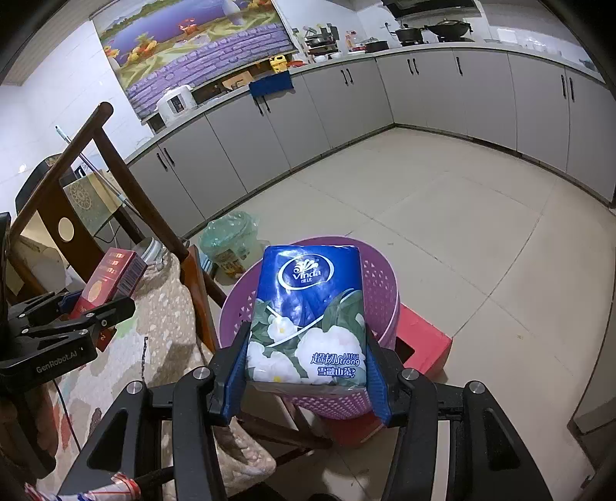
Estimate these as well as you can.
Q1. What is the distance between the camera and the basket seen at (379, 293)? Answer in centimetres. Digits only.
A1. 31

Q2. What is the distance between the camera and the blue Vinda tissue pack seen at (308, 316)? Answer in centimetres. Digits only.
A2. 10

Q3. What is the distance between the camera and the red stool seen at (424, 343)? Answer in centimetres. Digits only.
A3. 40

Q4. What is the distance between the camera and point (478, 223)? Answer in centimetres. Digits only.
A4. 75

Q5. What is the distance between the camera and point (305, 230)? Answer in centimetres. Digits only.
A5. 112

Q6. What is the distance between the camera and the green bag seen at (231, 239)? Answer in centimetres. Digits only.
A6. 89

Q7. Quick one: depth of point (171, 210)? Answer in centimetres. Digits only.
A7. 142

Q8. Is point (357, 118) in front of point (128, 160), as seen from the camera?
A8. no

